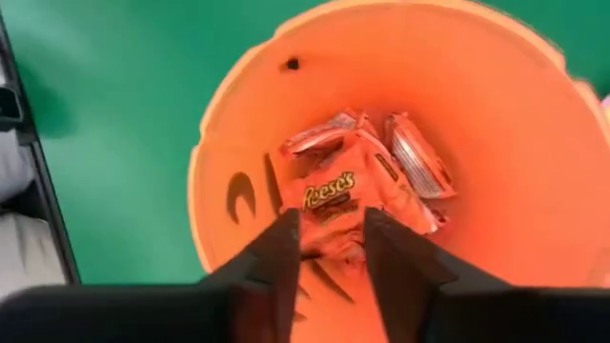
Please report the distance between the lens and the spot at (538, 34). 23 centimeters.
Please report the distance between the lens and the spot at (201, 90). 30 centimeters.
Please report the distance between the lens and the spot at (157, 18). 32 centimeters.
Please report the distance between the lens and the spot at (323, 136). 21 centimeters.
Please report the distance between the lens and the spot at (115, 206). 33 centimeters.
